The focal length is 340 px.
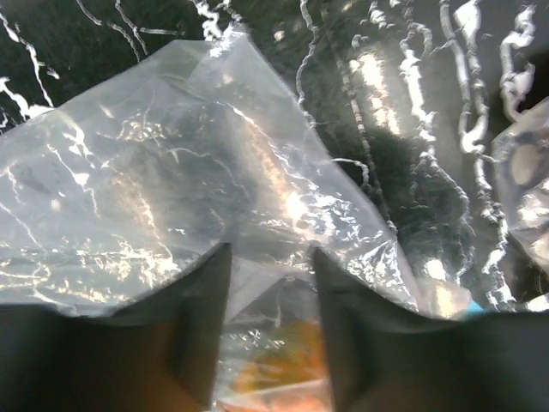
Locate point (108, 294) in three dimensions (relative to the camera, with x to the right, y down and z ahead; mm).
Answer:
(-102, 52, 202)

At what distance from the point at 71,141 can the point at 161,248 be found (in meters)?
0.076

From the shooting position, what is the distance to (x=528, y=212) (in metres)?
0.250

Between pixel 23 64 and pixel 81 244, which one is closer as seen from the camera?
pixel 23 64

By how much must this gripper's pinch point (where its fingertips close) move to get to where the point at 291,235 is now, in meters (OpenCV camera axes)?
(0.012, -0.002, 0.069)

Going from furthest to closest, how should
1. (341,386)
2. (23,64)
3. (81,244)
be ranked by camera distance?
(81,244), (23,64), (341,386)

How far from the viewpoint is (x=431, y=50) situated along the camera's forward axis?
0.676 feet

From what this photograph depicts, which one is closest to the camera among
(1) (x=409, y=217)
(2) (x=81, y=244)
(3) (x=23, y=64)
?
(3) (x=23, y=64)

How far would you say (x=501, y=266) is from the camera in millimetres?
269

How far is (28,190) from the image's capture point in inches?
6.99

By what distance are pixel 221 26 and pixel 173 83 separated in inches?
1.57

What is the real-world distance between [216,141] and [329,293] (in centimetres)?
12.2

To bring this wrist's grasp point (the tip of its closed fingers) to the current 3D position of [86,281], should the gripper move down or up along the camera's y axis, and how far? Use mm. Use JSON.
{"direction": "down", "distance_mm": 23}

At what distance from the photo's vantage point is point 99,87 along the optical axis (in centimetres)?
17.2

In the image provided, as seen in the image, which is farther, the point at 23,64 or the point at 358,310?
the point at 23,64

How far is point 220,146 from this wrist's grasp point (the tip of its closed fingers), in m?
0.076

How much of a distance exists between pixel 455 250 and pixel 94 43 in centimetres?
26.9

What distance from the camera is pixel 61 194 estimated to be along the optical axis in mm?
182

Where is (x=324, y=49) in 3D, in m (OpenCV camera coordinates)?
(0.028, -0.092, 0.192)

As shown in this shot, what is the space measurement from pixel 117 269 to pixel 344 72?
0.587 feet

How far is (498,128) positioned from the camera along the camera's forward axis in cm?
23.2

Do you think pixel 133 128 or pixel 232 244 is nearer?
pixel 133 128

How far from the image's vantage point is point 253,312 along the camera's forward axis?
0.746 ft

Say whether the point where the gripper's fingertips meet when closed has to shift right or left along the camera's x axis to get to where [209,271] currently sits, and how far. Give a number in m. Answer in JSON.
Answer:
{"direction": "left", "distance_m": 0.019}

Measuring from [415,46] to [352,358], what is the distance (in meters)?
0.200

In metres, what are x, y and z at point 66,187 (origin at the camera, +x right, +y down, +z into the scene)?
(-0.115, -0.012, 0.181)

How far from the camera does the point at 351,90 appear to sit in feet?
0.663
